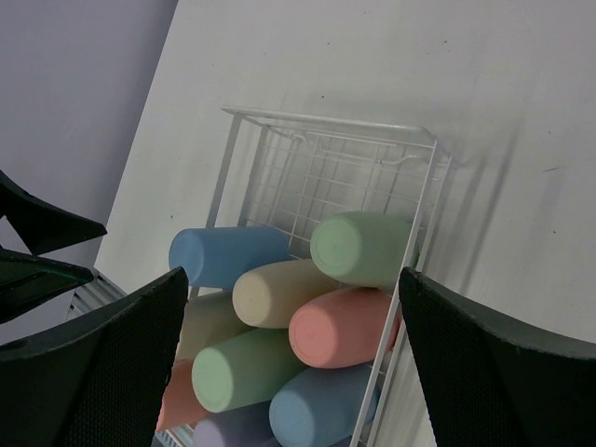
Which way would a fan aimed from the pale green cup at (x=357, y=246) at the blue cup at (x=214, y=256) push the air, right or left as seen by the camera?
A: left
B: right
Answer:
A
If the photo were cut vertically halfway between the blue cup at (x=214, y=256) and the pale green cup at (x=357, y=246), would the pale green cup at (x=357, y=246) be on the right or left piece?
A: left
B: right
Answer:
B
